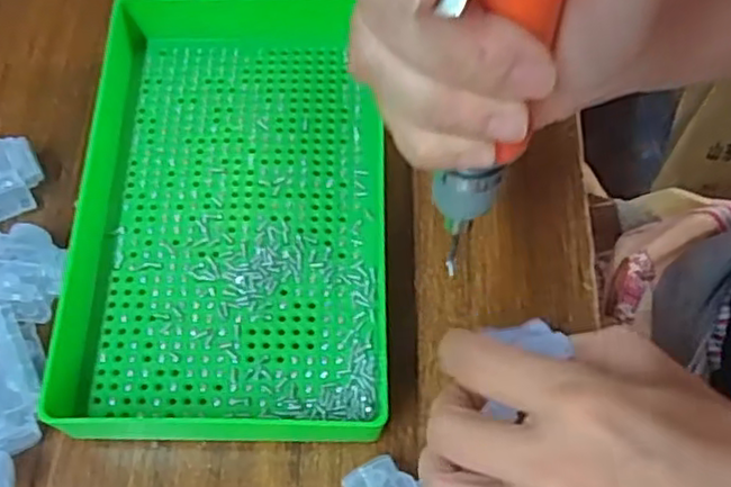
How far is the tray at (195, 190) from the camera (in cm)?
36.7
